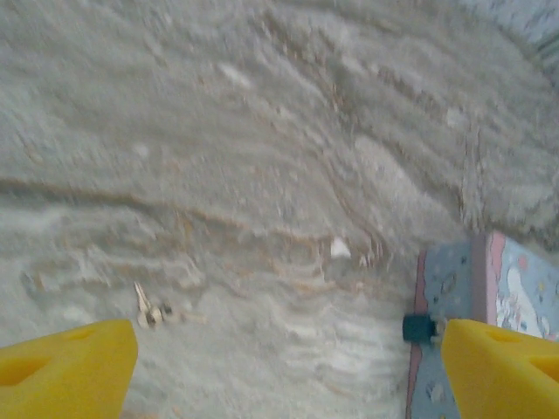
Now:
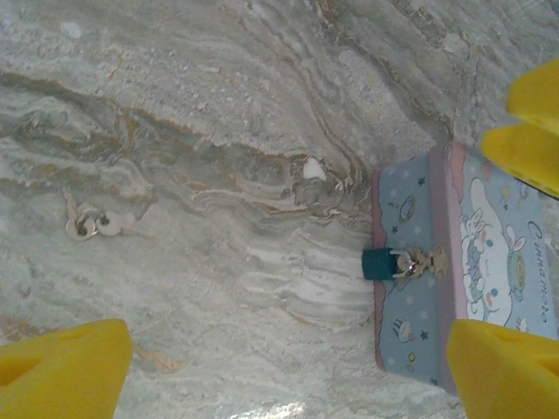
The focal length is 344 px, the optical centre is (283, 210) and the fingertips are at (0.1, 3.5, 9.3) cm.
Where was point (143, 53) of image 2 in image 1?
[195, 162]
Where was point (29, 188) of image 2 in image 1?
[110, 286]
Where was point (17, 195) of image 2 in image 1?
[101, 293]
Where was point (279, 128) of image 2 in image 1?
[308, 214]
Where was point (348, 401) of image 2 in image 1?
out of view
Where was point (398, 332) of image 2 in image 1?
[431, 394]
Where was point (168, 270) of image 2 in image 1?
[220, 350]
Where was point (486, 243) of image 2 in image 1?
[520, 324]
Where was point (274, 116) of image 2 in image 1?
[303, 203]
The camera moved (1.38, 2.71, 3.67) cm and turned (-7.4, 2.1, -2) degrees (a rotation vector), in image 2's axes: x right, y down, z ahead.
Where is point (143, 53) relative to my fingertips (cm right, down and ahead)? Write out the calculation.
Same point in image 1: (195, 162)
Lens distortion: small
Without the rotation = (195, 162) rotated by (7.4, -2.1, 2) degrees = (181, 111)
Shift in y = 111 − 53 = 58 px
Pixels from centre = 111 − 210 = -99 px
Depth = (focal length × move down − pixels from centre × move ahead) / shift = (344 × 2.71 − (-99) × 3.67) / 58 = (932.24 − (-363.33)) / 58 = 1295.57 / 58 = 22.3 cm
Right of the camera = (x − centre x) × depth / focal length = (143 − 283) × 22.3 / 344 = -9.1 cm
Down from the camera = (y − centre y) × depth / focal length = (53 − 210) × 22.3 / 344 = -10.2 cm
Offset = (right, down, depth) − fingertips = (-9.1, -10.2, 22.3) − (0.1, 3.5, 9.3) = (-9.2, -13.7, 13.0) cm
Would closing now pinch that exact spot? no
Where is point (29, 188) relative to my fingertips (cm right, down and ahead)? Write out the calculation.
Same point in image 1: (110, 286)
Lens distortion: small
Without the rotation = (110, 286) rotated by (7.4, -2.1, 2) degrees = (96, 235)
Shift in x = 96 − 29 = 67 px
Pixels from centre = 96 − 283 = -187 px
Depth = (focal length × move right − pixels from centre × move ahead) / shift = (344 × 1.38 − (-187) × 3.67) / 67 = (474.72 − (-686.29)) / 67 = 1161.01 / 67 = 17.3 cm
Right of the camera ≈ -13.0 cm
Down from the camera ≈ -1.1 cm
Offset = (right, down, depth) − fingertips = (-13.0, -1.1, 17.3) − (0.1, 3.5, 9.3) = (-13.1, -4.6, 8.0) cm
Would closing now pinch that exact spot? no
